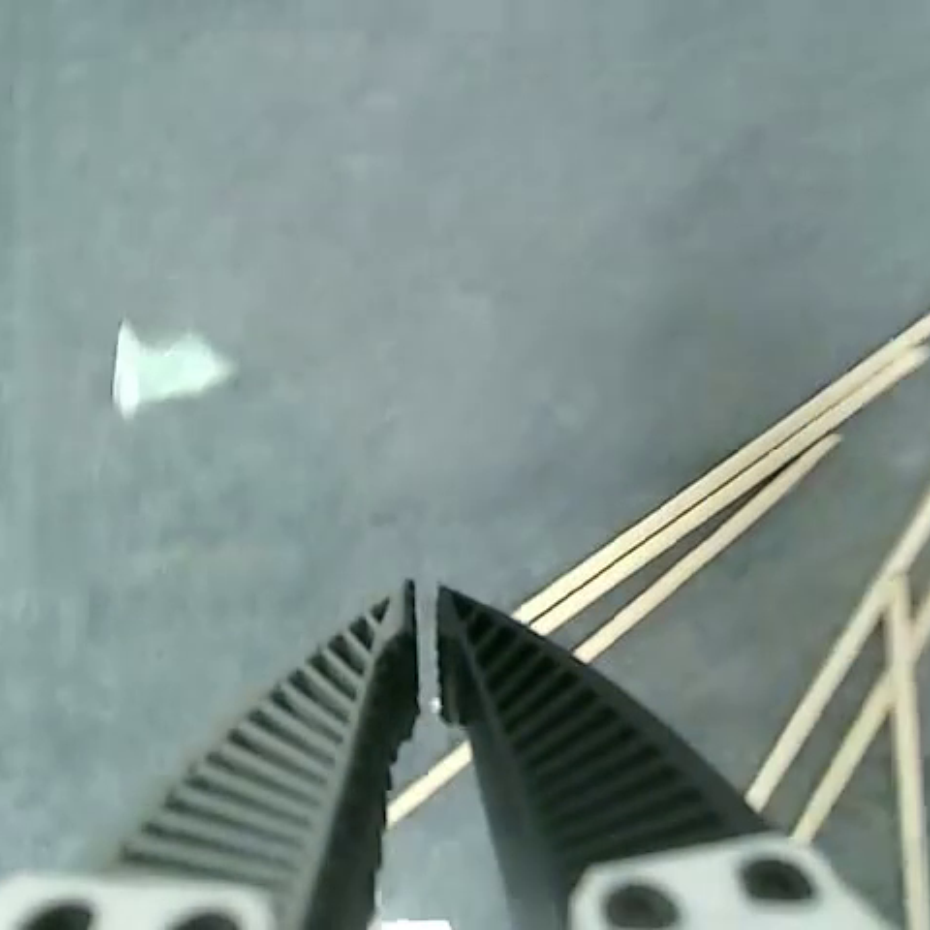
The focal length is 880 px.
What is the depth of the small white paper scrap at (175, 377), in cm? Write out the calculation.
Physical span ≈ 2.9 cm
Endpoints: (113, 367), (216, 385)
Span in pixels = √((216 - 113)² + (385 - 367)²) = 105 px
Depth = focal length × physical span / span in pixels = 880 × 2.9 / 105 = 24.3 cm
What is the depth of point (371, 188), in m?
0.249
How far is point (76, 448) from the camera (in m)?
0.252
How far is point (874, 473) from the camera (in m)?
0.256
